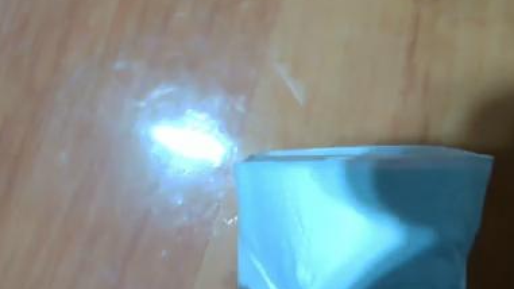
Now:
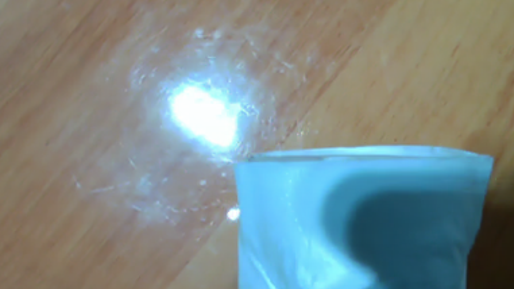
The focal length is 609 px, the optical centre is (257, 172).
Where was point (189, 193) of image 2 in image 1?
[156, 272]
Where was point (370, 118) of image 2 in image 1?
[294, 137]
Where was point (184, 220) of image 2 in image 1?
out of view
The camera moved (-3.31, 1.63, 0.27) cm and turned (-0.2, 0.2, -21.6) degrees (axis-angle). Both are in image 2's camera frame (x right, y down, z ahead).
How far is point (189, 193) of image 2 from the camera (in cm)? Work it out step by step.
In image 1: (156, 272)
Lens distortion: small
Corrected for the turn = (156, 272) rotated by (0.2, -0.2, 21.6) degrees = (125, 225)
Disparity in x = 125 − 189 = -64 px
Pixels from centre = 125 − 257 = -132 px
Depth = (focal length × move right − pixels from centre × move ahead) / disparity = (609 × (-3.31) − (-132) × 0.27) / (-64) = (-2015.79 − (-35.64)) / (-64) = -1980.15 / (-64) = 30.9 cm
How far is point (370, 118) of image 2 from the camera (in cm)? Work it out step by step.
In image 1: (294, 137)
Lens distortion: small
Corrected for the turn = (294, 137) rotated by (0.2, -0.2, 21.6) degrees = (303, 151)
Disparity in x = 303 − 370 = -67 px
Pixels from centre = 303 − 257 = 46 px
Depth = (focal length × move right − pixels from centre × move ahead) / disparity = (609 × (-3.31) − 46 × 0.27) / (-67) = (-2015.79 − 12.42) / (-67) = -2028.21 / (-67) = 30.3 cm
